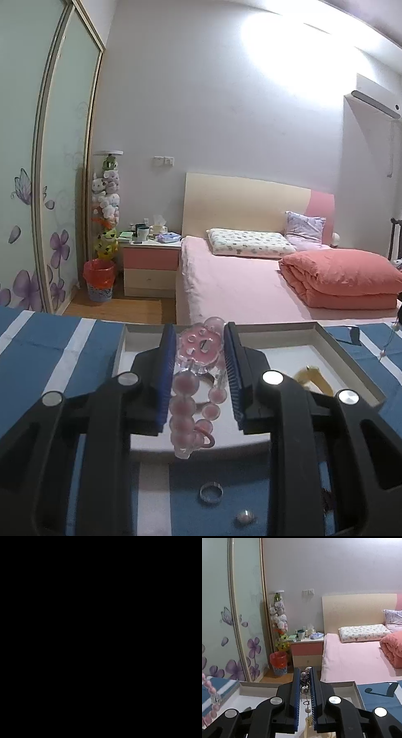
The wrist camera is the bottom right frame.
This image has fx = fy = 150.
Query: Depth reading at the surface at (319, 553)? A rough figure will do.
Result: 2.0m
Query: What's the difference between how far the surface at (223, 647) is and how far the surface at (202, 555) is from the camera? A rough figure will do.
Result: 0.4m
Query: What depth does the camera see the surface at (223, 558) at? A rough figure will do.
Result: 1.3m
